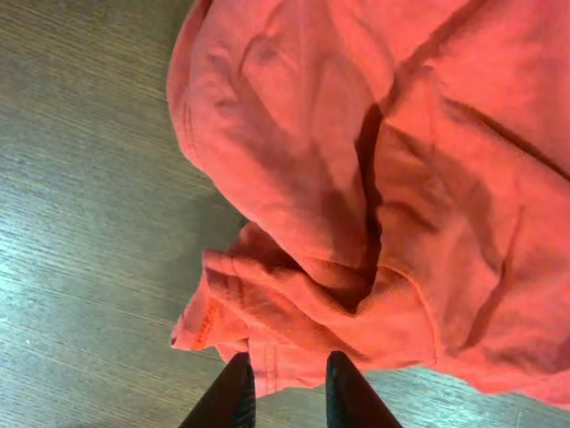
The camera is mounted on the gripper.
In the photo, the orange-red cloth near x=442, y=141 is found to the right of the gripper.
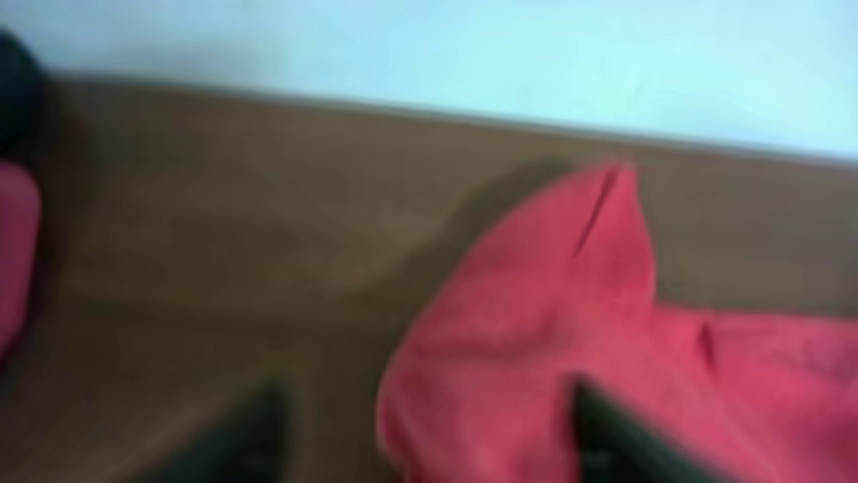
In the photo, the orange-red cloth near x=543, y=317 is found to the right of the gripper.
